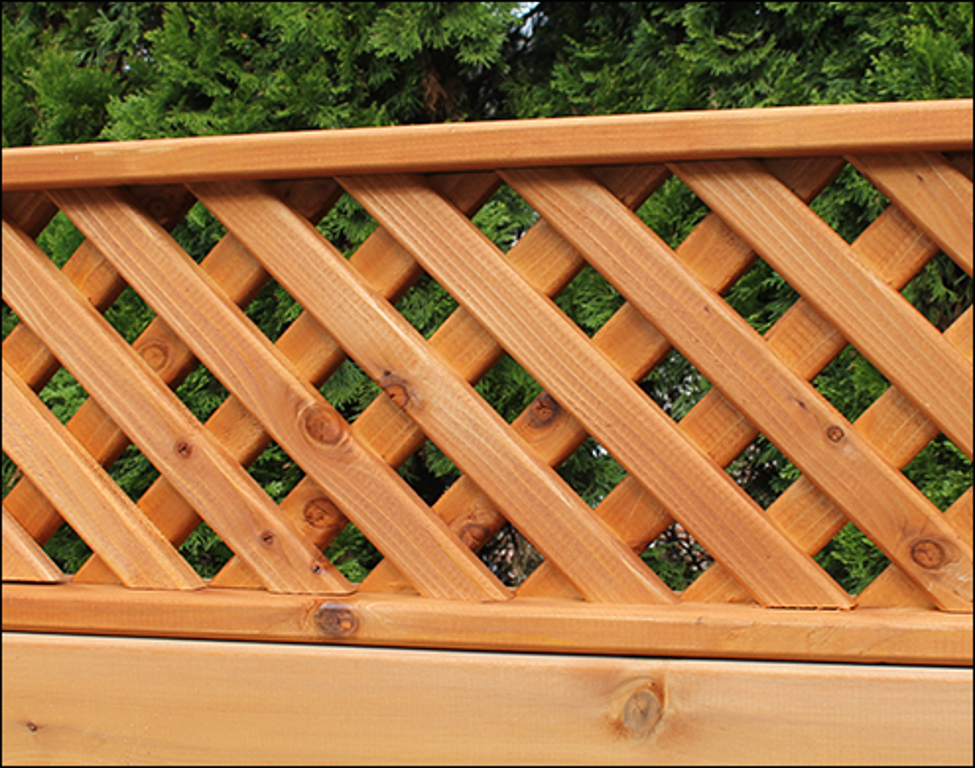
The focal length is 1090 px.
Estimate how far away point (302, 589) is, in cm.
73.4
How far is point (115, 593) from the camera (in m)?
0.742
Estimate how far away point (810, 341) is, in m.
0.687
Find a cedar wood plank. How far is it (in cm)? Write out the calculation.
Pixel: (591, 390)
Edges: (343, 178), (847, 603)
Span in pixels = √((847 - 343)² + (603 - 178)²) = 659 px
True span ≈ 42.0 cm
Distance from the camera = focal length × true span / span in pixels = 1090 × 42.0 / 659 = 69.5 cm
